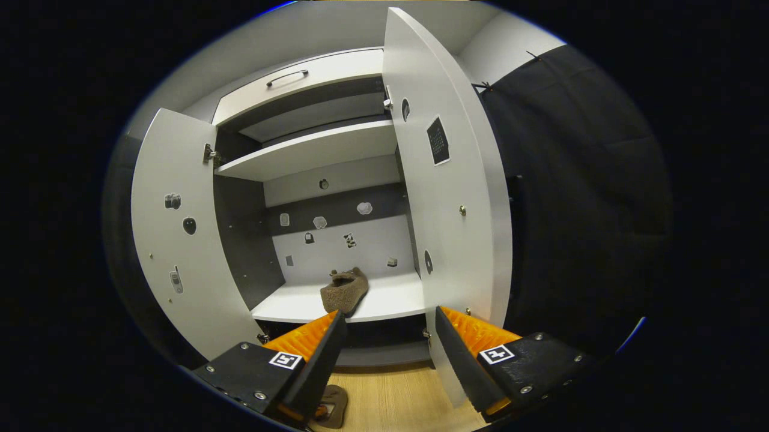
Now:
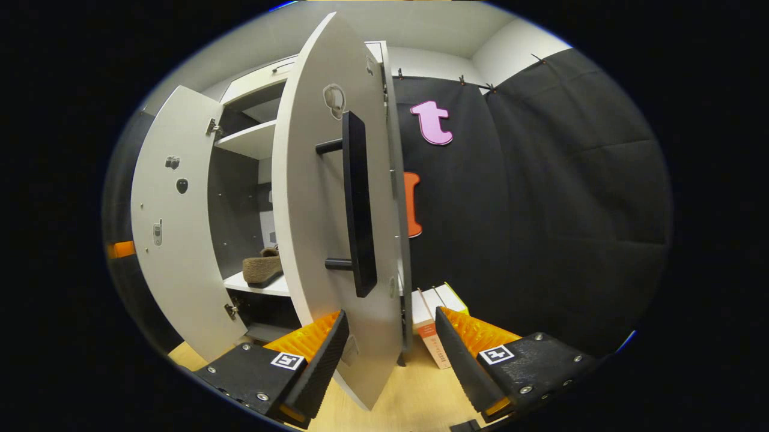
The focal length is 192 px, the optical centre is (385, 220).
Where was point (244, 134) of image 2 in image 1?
[249, 159]
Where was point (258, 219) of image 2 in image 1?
[271, 244]
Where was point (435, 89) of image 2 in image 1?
hidden
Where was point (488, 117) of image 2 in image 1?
[488, 116]
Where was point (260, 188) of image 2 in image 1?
[269, 212]
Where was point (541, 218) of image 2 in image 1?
[548, 215]
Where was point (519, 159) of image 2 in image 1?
[522, 158]
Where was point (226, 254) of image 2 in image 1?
[248, 285]
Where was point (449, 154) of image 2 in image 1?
hidden
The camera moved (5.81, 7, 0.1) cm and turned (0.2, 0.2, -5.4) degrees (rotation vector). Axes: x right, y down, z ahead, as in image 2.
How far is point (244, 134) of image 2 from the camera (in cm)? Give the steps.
Same point in image 1: (249, 159)
Lens distortion: too large to triangulate
Depth ≈ 39.4 cm
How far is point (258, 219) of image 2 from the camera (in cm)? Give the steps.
Same point in image 1: (271, 244)
Lens distortion: too large to triangulate
Depth ≈ 66.6 cm
